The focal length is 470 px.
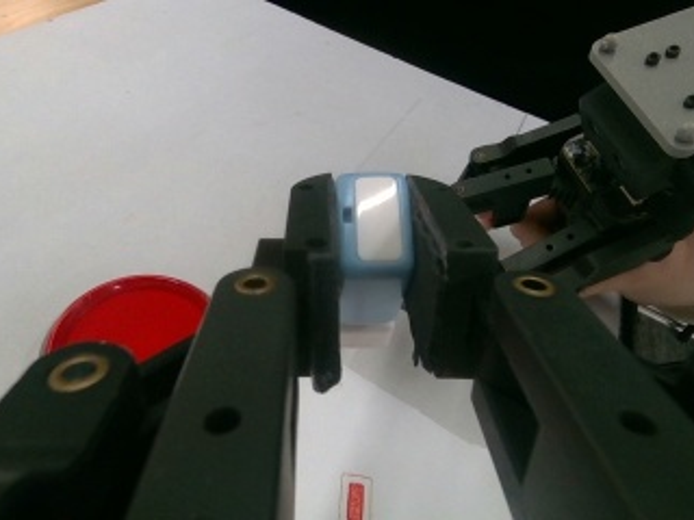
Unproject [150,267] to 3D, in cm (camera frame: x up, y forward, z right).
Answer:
(-0.4, 24.9, -10.5)

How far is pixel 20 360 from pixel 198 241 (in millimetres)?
104

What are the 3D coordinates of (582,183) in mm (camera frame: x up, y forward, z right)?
(33, 205, 101)

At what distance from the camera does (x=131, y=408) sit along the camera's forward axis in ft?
0.200

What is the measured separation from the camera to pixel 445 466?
21.5cm

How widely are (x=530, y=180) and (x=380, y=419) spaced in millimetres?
131

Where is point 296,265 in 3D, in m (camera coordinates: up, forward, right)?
(-0.001, 0.086, -0.009)

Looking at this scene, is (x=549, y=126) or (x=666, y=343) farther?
(x=666, y=343)

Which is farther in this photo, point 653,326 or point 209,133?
point 653,326

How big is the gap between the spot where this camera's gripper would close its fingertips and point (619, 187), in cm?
14.6

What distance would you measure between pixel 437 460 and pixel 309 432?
60mm

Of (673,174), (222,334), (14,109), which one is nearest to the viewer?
(222,334)

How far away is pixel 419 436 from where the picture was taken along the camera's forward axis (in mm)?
222

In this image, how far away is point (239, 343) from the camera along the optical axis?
0.065m

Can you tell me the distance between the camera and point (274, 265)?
9.3cm

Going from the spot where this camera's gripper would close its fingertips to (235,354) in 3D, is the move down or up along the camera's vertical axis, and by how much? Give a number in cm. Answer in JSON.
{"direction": "down", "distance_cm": 1.7}

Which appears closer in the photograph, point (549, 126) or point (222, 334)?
point (222, 334)

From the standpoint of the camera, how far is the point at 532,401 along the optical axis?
6.5 centimetres

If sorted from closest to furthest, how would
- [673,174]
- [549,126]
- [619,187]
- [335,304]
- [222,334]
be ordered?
1. [222,334]
2. [335,304]
3. [673,174]
4. [619,187]
5. [549,126]

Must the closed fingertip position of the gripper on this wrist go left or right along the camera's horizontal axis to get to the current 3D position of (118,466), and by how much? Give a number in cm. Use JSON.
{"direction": "left", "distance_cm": 3.0}

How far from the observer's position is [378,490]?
0.661 feet

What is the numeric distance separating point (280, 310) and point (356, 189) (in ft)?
0.146

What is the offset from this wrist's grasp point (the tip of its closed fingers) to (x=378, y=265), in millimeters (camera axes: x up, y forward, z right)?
(-6, -8, 4)

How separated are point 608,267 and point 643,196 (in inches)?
1.27

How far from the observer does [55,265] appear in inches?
9.29

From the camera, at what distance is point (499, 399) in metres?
0.082

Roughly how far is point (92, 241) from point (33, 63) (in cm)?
18.7
